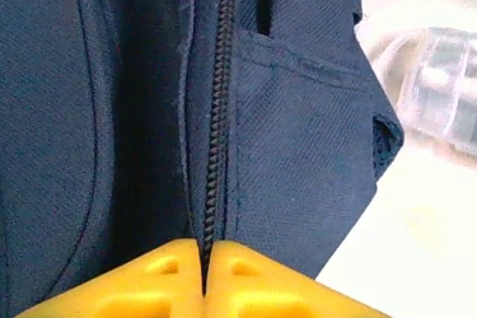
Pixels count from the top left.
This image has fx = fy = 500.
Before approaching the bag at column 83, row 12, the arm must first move 32 mm to the left and 33 mm up.
